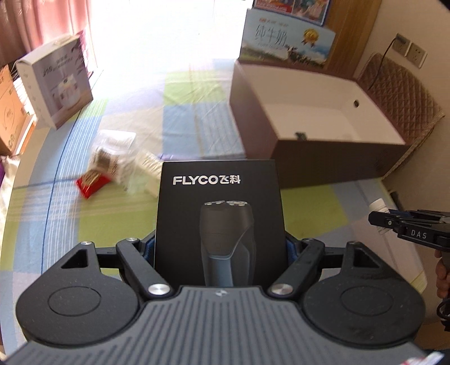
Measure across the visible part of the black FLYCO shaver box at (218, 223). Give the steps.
Actual span: about 7.6 cm
Endpoints: (156, 223), (283, 224)
Span in pixels = sqrt((283 - 156)^2 + (224 - 223)^2) = 127 px
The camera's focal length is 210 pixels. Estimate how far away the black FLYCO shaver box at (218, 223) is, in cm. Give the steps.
Distance = focal length * actual span / span in pixels = 210 * 7.6 / 127 = 12.6 cm
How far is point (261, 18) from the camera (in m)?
0.469
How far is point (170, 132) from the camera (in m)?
0.401
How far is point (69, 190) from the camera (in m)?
0.299
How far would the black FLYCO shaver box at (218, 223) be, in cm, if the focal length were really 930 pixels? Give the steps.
Distance = focal length * actual span / span in pixels = 930 * 7.6 / 127 = 55.7 cm
